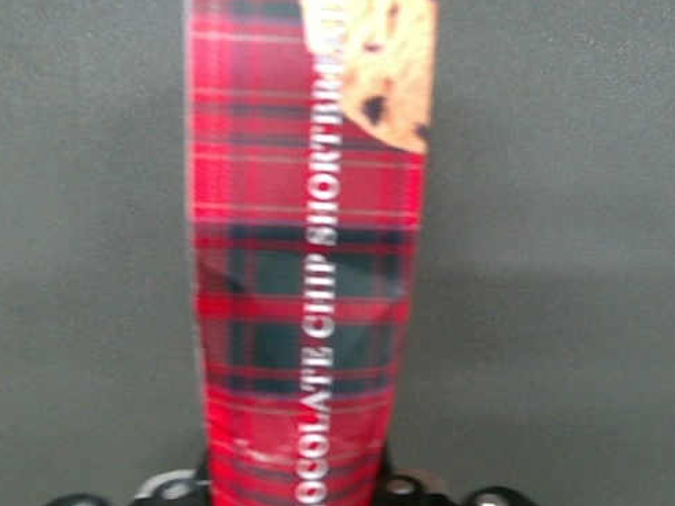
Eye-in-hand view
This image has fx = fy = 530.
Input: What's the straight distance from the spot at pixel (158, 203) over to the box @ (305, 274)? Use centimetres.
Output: Roughly 9.0 cm.
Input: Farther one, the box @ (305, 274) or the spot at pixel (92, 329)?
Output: The spot at pixel (92, 329).
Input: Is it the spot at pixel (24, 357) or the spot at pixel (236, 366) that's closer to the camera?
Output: The spot at pixel (236, 366).
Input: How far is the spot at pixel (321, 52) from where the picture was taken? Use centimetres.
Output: Roughly 8.3 cm.
